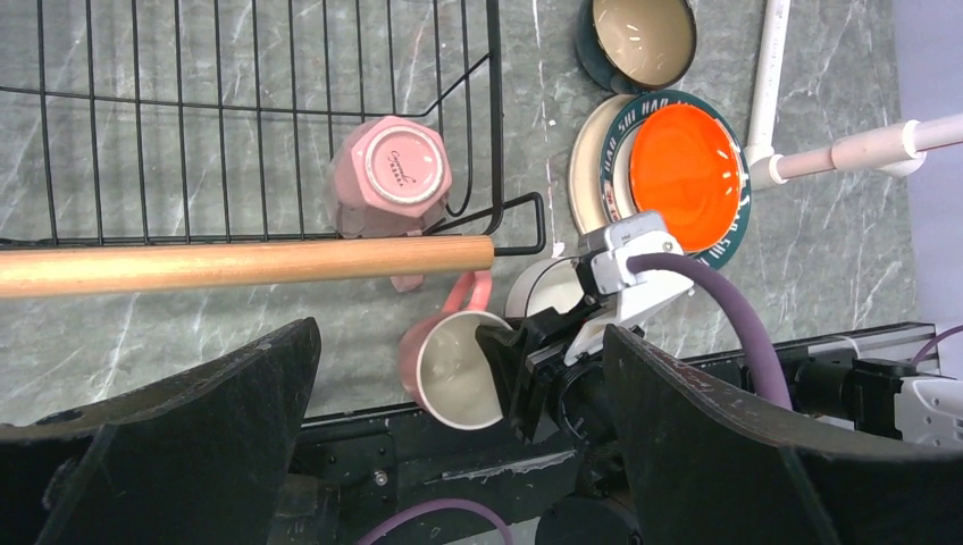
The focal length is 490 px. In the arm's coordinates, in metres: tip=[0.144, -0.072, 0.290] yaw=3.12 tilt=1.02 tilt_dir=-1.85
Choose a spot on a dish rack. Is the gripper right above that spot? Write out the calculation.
Dish rack: pixel (185, 107)
Going straight down, the gripper lands at: (342, 320)
Offset right in the image ≈ -0.124 m
Offset up in the image ≈ 0.163 m
Image right, in the arm's axes = (cos(yaw), sin(yaw)) = (cos(3.12), sin(3.12)) = (-1.000, 0.022)
Image up, in the arm's axes = (-sin(yaw), cos(yaw)) = (-0.022, -1.000)
Move = offset right * image right + offset up * image up = -0.124 * (-1.000, 0.022) + 0.163 * (-0.022, -1.000) = (0.120, -0.166) m
Target = tip + move = (0.144, -0.072) + (0.120, -0.166) = (0.264, -0.238) m
Length of the move = sqrt(0.120^2 + (-0.166)^2) = 0.205 m
Lined up (within 0.02 m)? 0.205 >= 0.02, so no
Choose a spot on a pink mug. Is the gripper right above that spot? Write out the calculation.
Pink mug: pixel (450, 375)
Going straight down, the gripper lands at: (342, 320)
Offset right in the image ≈ 0.075 m
Offset up in the image ≈ -0.040 m
Image right, in the arm's axes = (cos(yaw), sin(yaw)) = (cos(3.12), sin(3.12)) = (-1.000, 0.022)
Image up, in the arm's axes = (-sin(yaw), cos(yaw)) = (-0.022, -1.000)
Move = offset right * image right + offset up * image up = 0.075 * (-1.000, 0.022) + (-0.040) * (-0.022, -1.000) = (-0.074, 0.042) m
Target = tip + move = (0.144, -0.072) + (-0.074, 0.042) = (0.070, -0.030) m
Length of the move = sqrt((-0.074)^2 + 0.042^2) = 0.085 m
Lined up (within 0.02 m)? 0.085 >= 0.02, so no
